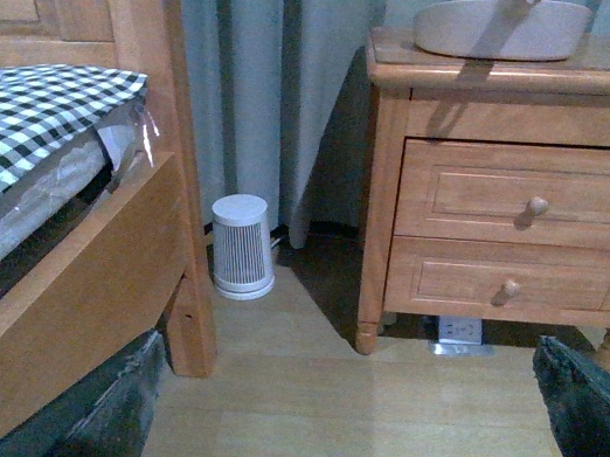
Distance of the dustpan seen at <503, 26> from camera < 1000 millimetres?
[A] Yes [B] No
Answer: [A] Yes
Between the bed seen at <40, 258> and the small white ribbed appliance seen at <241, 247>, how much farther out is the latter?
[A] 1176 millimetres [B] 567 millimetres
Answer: [B] 567 millimetres
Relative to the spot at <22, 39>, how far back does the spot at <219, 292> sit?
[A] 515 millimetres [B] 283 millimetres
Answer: [A] 515 millimetres
